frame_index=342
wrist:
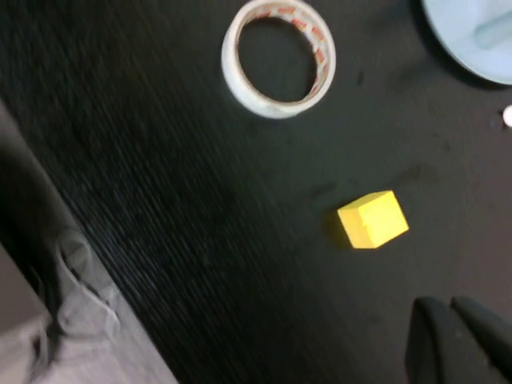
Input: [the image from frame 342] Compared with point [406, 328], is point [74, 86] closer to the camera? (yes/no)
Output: yes
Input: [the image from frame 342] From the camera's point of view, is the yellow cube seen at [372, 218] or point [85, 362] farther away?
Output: point [85, 362]
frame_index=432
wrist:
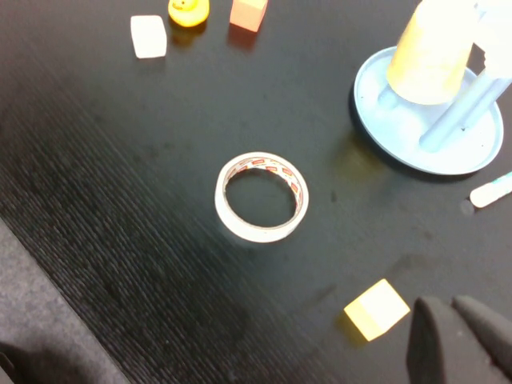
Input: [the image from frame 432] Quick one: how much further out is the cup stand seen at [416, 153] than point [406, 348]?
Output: ~116 mm
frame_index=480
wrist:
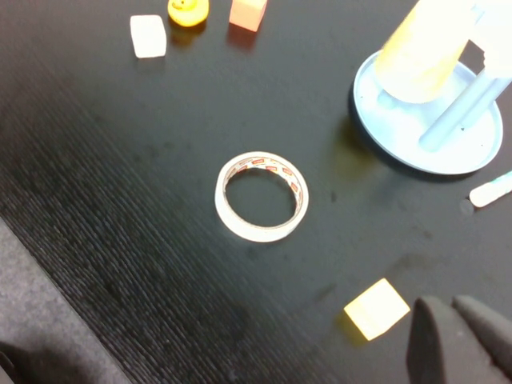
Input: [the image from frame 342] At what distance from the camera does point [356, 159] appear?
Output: ~423 mm
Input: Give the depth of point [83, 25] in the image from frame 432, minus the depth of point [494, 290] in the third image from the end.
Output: 74 mm
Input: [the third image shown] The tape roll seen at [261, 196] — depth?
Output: ~496 mm
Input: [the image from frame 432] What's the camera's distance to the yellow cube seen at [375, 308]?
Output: ~423 mm
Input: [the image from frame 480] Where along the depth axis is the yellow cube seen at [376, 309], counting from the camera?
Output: ~423 mm
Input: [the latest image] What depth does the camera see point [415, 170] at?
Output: ~554 mm
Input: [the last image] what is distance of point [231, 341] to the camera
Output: ~417 mm
